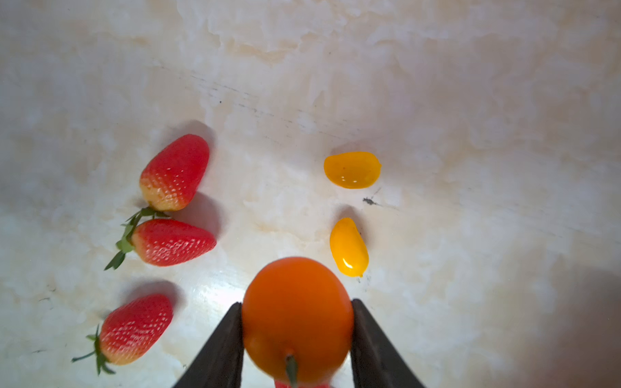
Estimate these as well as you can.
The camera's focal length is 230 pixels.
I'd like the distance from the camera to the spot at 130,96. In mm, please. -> 184 millimetres
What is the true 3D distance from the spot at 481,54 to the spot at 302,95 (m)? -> 0.13 metres
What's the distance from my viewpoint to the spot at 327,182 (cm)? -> 18 centimetres
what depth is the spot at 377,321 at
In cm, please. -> 19 centimetres
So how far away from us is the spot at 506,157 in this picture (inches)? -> 7 inches
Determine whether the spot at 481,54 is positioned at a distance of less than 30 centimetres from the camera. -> yes
